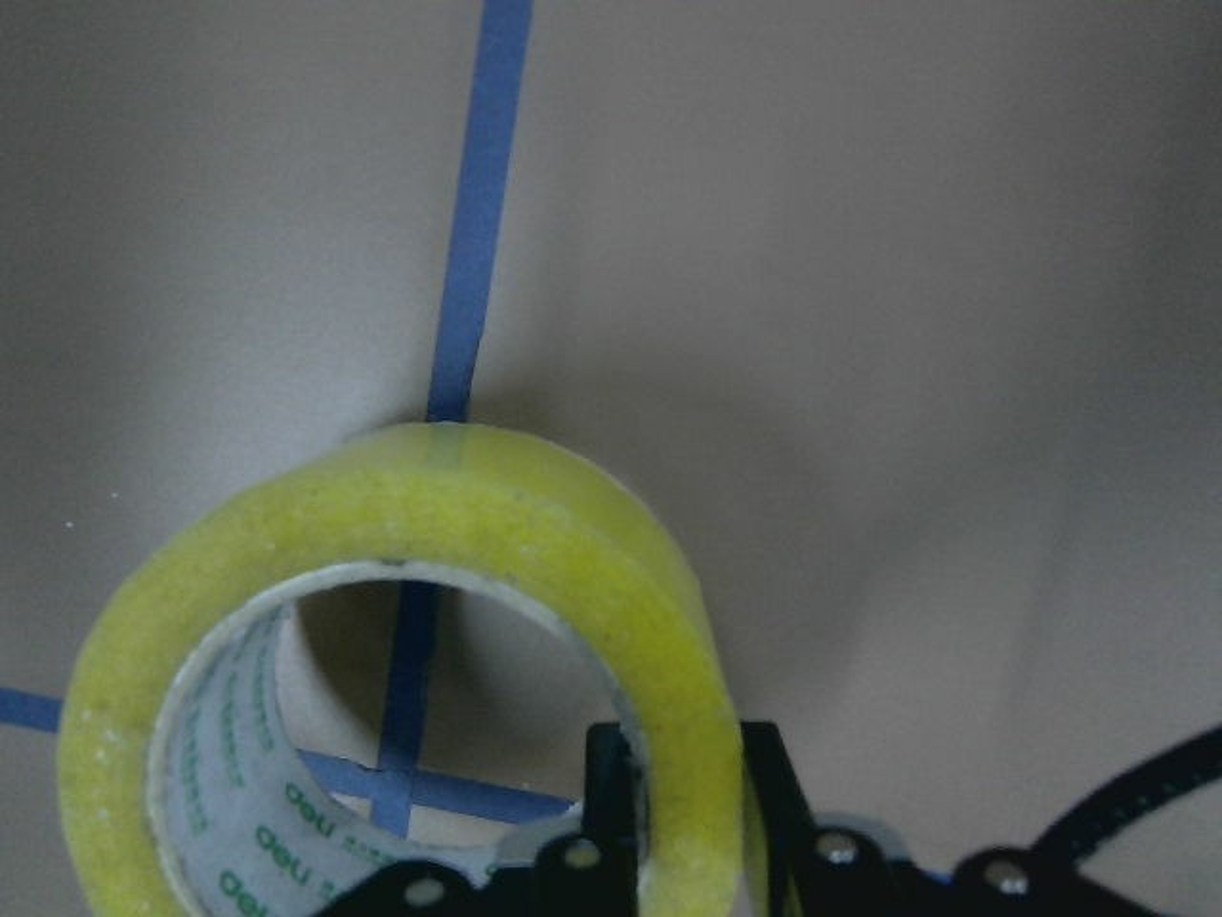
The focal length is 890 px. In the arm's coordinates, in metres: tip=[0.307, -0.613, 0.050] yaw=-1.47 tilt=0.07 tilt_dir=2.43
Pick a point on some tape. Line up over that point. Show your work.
Tape: pixel (193, 807)
Where the gripper would land: (680, 780)
Gap right in the image ≈ -0.082 m
Gap up in the image ≈ 0.002 m
Image right, in the arm's axes = (cos(yaw), sin(yaw)) = (cos(-1.47), sin(-1.47)) = (0.101, -0.995)
Image up, in the arm's axes = (-sin(yaw), cos(yaw)) = (0.995, 0.101)
Move = gap right × image right + gap up × image up = -0.082 × (0.101, -0.995) + 0.002 × (0.995, 0.101) = (-0.006, 0.082) m
Target = tip + move = (0.307, -0.613) + (-0.006, 0.082) = (0.301, -0.531) m
Length of the move = √((-0.006)² + 0.082²) = 0.082 m
Already lined up (within 0.02 m)? 0.082 ≥ 0.02, so no
